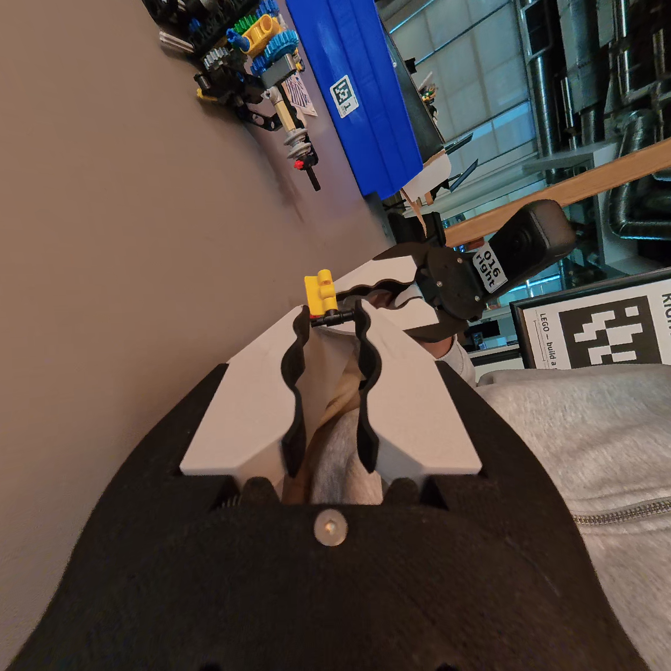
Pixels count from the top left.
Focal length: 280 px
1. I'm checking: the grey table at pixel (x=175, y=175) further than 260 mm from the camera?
no
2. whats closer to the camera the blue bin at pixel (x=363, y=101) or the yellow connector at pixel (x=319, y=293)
the yellow connector
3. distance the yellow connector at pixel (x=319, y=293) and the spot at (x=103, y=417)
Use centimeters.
10.4 cm
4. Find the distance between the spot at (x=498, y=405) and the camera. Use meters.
0.255 m
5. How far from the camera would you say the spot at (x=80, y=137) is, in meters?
0.106 m
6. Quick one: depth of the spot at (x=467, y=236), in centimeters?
263.5 cm
